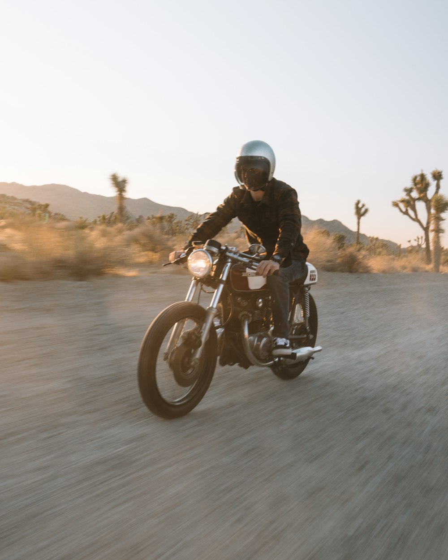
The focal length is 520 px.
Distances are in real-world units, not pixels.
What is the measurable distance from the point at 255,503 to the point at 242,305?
1.96 metres

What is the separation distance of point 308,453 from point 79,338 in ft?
12.1

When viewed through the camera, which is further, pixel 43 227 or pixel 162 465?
pixel 43 227

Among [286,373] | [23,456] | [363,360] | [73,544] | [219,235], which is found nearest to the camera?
[73,544]

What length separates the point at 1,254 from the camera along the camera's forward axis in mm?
9219

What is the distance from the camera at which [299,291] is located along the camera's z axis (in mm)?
5402

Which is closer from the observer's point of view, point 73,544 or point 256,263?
point 73,544

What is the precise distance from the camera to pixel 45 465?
2.99 meters

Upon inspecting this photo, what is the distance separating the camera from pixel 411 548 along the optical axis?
2.41 metres

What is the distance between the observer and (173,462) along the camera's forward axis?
3141 mm

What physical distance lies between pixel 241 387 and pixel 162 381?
3.73 ft

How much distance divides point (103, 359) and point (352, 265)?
52.8 feet

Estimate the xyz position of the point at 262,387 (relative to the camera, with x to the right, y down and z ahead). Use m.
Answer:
(0.36, 1.00, 4.88)

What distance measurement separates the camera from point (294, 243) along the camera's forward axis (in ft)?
14.7

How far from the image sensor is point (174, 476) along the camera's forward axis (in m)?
2.96

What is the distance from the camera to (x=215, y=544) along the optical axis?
233cm

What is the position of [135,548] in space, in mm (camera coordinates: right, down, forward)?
(-381, 1162, 2268)

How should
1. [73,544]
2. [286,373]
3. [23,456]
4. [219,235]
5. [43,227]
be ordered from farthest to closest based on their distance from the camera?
[219,235] → [43,227] → [286,373] → [23,456] → [73,544]

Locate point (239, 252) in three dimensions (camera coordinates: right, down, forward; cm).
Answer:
(12, -22, 421)

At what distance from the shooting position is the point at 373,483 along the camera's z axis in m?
3.05

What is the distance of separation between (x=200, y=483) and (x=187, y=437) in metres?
0.63

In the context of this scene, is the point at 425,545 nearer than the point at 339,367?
Yes

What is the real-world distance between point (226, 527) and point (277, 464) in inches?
31.4
